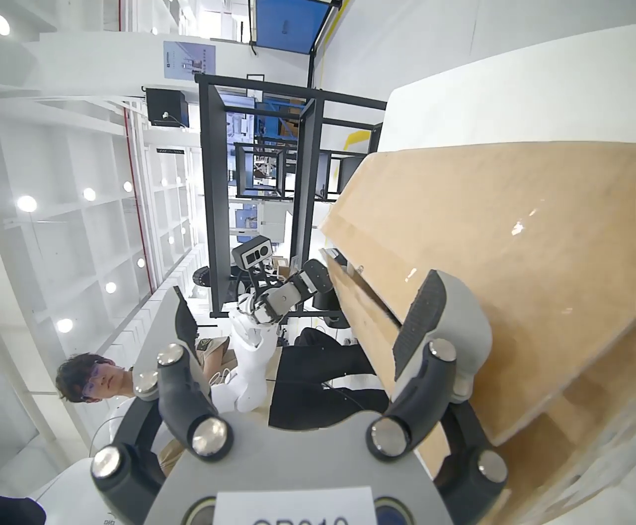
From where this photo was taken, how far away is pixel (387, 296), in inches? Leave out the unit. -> 6.7
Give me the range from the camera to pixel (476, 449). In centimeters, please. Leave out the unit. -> 6.3
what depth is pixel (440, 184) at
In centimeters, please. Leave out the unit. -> 17.4
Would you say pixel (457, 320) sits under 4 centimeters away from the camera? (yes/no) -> No.
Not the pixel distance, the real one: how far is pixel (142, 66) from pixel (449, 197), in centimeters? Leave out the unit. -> 363.9
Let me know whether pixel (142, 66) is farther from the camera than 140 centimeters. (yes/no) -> Yes.
